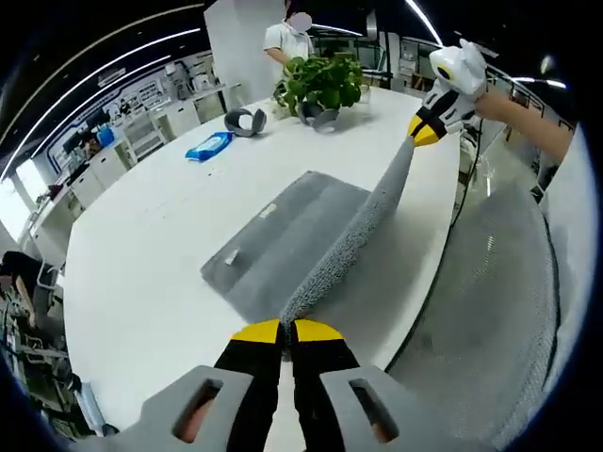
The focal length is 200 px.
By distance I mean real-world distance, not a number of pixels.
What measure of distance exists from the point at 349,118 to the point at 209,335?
0.867m

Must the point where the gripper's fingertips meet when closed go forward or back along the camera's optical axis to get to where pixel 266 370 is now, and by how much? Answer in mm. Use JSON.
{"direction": "back", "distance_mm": 64}

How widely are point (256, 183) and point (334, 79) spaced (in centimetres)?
48.3

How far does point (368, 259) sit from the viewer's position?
0.999 ft

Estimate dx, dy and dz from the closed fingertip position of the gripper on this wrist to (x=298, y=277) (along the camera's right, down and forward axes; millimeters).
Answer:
(9, 22, 173)

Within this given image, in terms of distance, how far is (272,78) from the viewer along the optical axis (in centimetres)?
213.1

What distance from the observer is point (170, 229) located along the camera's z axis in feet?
1.322

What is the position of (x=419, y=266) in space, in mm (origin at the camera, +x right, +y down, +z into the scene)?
(210, 63, 281)

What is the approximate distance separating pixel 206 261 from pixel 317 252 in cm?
19.8

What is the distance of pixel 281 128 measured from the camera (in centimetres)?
69.5

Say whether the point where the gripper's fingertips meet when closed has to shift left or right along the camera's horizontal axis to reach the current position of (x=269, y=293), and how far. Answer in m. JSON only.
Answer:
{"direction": "left", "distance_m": 0.033}

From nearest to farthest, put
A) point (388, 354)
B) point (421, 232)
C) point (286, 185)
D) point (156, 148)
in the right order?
point (388, 354) → point (421, 232) → point (286, 185) → point (156, 148)

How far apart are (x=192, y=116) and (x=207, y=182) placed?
7.889 ft

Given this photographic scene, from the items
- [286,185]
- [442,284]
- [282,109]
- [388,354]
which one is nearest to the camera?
[388,354]

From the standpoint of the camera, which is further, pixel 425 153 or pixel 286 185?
pixel 425 153

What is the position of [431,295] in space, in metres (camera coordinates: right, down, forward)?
(0.223, 0.106, 0.253)

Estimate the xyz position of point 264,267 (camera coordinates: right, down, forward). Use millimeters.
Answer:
(-48, 61, 313)

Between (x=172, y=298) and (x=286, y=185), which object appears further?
(x=286, y=185)

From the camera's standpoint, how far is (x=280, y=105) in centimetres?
70.1

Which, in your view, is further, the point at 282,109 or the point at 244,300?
the point at 282,109

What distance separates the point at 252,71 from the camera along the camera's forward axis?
220.5 cm

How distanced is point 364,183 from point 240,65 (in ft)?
10.518

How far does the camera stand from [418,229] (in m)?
0.331

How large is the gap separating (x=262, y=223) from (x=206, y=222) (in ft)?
0.424

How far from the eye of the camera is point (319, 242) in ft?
1.100

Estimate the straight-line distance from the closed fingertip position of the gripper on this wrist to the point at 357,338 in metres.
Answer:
0.165

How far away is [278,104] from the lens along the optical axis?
704mm
